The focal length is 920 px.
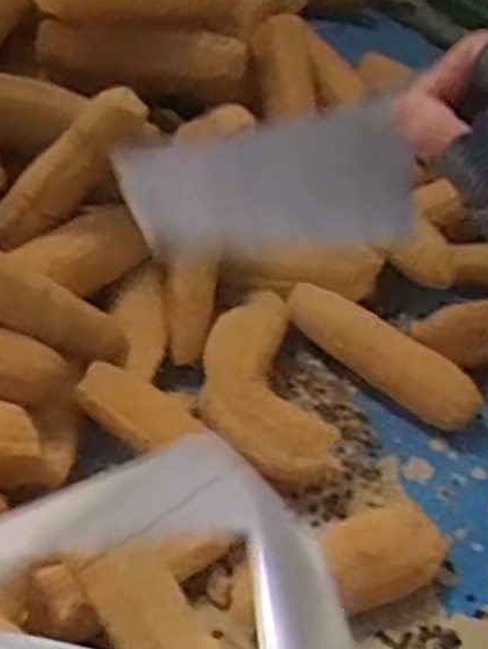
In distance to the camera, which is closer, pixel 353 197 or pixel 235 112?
pixel 353 197

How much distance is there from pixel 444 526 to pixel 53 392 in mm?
425

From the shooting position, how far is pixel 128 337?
99.6 centimetres

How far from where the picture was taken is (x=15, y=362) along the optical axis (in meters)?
0.881

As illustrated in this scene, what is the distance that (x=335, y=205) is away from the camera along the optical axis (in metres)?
0.430

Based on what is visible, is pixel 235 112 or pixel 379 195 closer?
pixel 379 195

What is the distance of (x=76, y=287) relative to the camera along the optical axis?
0.989 meters

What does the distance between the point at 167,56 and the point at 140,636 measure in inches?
28.51

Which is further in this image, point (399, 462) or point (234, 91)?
point (234, 91)

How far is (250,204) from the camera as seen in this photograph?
0.430 metres

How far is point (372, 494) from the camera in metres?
0.981

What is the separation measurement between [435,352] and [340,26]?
91.1 cm

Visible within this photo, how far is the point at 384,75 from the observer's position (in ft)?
4.303

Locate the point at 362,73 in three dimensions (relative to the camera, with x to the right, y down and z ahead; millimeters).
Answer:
(163, -350, 1315)

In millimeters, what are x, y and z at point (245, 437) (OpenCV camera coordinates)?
(0, 113, 923)

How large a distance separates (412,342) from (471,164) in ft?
2.292

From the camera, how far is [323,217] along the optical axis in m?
0.436

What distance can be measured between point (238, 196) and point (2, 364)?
513 millimetres

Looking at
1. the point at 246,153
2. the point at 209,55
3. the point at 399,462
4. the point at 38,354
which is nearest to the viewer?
the point at 246,153

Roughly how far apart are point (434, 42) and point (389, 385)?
0.915 meters

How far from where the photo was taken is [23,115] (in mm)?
1043

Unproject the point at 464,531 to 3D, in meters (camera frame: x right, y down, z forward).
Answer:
(0.225, 0.214, 0.966)

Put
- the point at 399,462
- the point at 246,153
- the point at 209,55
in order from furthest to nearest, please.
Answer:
the point at 209,55 → the point at 399,462 → the point at 246,153
